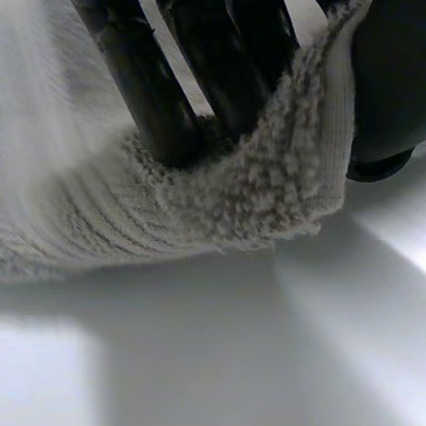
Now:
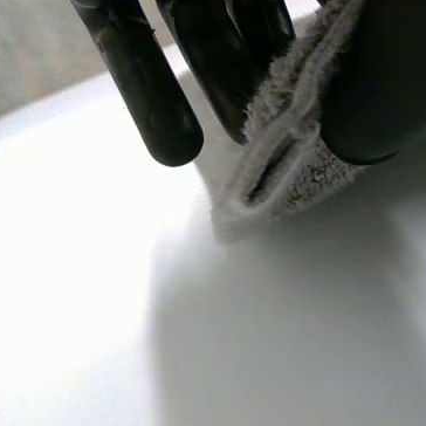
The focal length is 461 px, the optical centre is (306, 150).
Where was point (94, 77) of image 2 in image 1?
out of view
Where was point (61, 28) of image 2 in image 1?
out of view
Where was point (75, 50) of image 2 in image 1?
out of view
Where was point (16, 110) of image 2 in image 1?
out of view
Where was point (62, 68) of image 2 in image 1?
out of view
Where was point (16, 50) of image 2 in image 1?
out of view
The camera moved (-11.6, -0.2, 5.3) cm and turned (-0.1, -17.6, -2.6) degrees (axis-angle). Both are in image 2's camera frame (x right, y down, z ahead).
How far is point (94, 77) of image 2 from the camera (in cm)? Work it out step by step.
Same point in image 1: out of view, so can't triangulate
Estimated depth ≈ 62.6 cm
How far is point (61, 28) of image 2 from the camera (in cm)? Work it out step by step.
Same point in image 1: out of view, so can't triangulate
Estimated depth ≈ 60.1 cm
